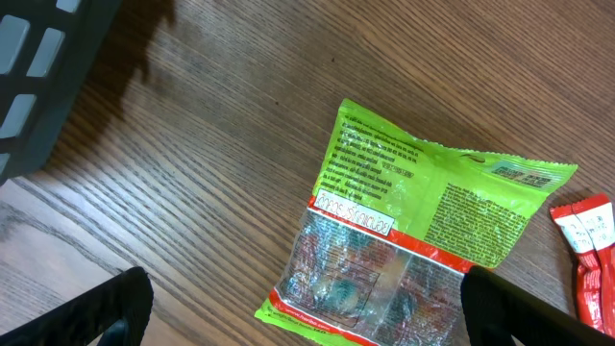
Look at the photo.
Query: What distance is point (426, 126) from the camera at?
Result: 20.5 centimeters.
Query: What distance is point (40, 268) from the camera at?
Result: 23.5 centimeters.
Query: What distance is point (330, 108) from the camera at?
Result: 20.6 centimeters.
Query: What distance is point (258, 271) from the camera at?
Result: 22.8 centimeters.
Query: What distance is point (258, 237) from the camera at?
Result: 22.3 centimeters.
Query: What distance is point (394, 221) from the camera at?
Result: 19.1 centimeters.
